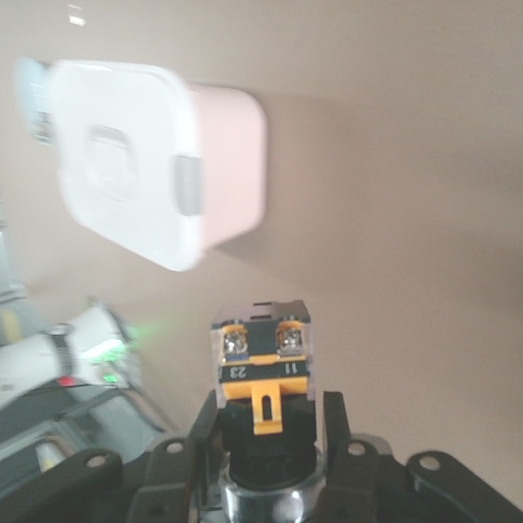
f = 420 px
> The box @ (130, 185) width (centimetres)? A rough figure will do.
23cm
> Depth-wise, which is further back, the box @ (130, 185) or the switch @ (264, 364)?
the box
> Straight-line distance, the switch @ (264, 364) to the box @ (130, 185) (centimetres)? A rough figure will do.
47cm
